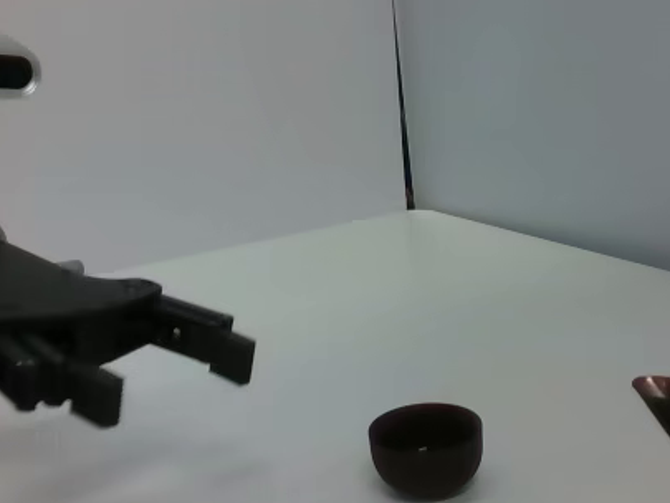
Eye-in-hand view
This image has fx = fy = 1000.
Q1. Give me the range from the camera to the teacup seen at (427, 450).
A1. 0.424 m, roughly.

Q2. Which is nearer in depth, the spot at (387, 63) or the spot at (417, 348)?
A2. I'd say the spot at (417, 348).

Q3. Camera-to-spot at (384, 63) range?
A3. The camera is 0.987 m from the spot at (384, 63).

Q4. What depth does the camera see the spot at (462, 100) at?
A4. That's 0.928 m.

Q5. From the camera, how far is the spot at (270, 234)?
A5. The camera is 0.964 m from the spot at (270, 234).

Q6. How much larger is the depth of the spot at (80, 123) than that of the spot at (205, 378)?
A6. Close to 0.254 m.

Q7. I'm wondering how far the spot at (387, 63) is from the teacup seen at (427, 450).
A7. Around 0.626 m.

